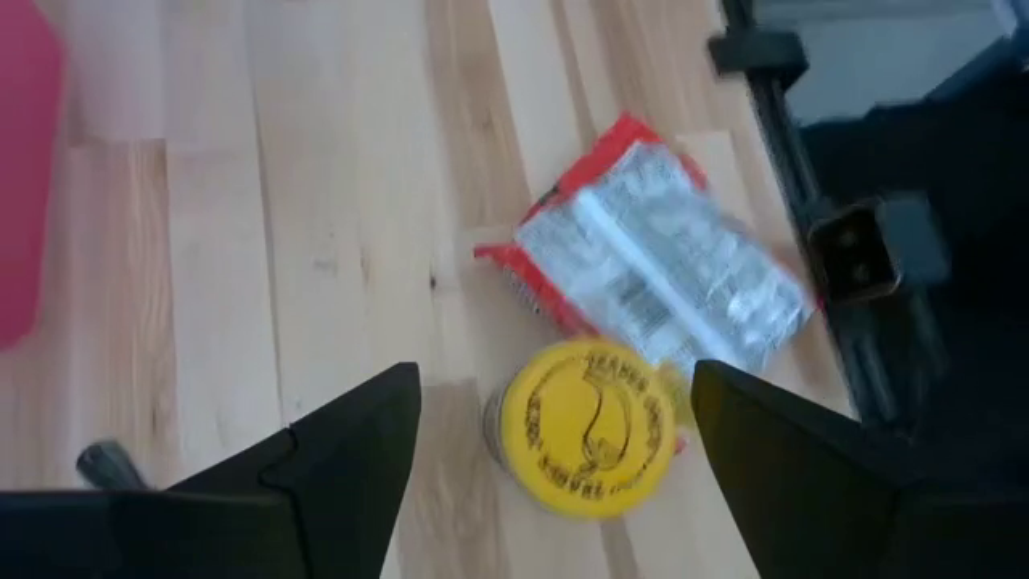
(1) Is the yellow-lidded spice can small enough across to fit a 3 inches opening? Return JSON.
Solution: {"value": true}
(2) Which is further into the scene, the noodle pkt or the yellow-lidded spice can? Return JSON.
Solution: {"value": "noodle pkt"}
